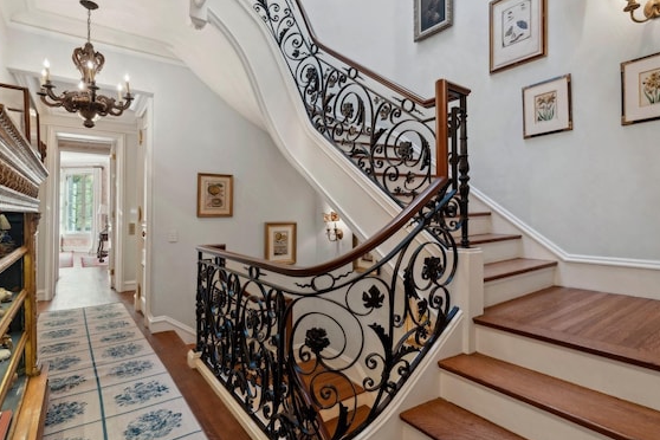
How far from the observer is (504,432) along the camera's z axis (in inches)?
56.1

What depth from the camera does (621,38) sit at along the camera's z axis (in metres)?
2.28

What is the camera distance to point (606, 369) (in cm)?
138

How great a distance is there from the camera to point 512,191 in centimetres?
295

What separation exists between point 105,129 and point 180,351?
385 cm

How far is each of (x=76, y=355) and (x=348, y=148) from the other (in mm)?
2955

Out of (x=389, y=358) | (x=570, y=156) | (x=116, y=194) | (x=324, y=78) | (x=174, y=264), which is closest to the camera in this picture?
(x=389, y=358)

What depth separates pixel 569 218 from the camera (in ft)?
8.46

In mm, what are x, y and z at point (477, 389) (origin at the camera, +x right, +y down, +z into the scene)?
(665, 762, 1546)

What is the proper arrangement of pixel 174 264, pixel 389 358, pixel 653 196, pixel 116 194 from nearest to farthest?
1. pixel 389 358
2. pixel 653 196
3. pixel 174 264
4. pixel 116 194

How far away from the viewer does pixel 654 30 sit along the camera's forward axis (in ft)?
7.00

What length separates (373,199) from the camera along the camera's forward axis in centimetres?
246

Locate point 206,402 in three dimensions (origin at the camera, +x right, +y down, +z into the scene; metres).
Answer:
(-0.83, 1.23, 2.39)

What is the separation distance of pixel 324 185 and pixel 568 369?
6.52 feet

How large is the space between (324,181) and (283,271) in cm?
121

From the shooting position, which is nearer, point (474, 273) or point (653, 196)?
point (474, 273)

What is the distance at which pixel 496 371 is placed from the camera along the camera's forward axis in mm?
1584

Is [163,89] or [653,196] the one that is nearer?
[653,196]

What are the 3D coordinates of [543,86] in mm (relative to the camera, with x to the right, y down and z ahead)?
(1739, -1084, 2715)

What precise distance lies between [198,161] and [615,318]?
4.06 metres

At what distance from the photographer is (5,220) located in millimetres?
1892

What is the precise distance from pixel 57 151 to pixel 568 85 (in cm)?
645

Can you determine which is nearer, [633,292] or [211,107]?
[633,292]
